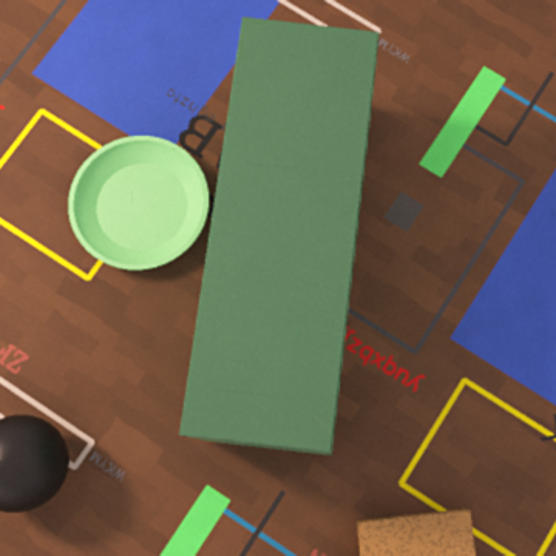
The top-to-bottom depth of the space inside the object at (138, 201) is 11mm.
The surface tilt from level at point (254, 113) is 0°.
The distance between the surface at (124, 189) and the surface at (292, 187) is 160mm.
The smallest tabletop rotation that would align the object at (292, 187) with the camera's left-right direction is 83°.
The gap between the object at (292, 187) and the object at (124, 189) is 20mm.
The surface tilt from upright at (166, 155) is 50°.
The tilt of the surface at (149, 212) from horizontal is 0°.
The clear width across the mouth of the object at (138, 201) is 83mm.
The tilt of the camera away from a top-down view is 13°.
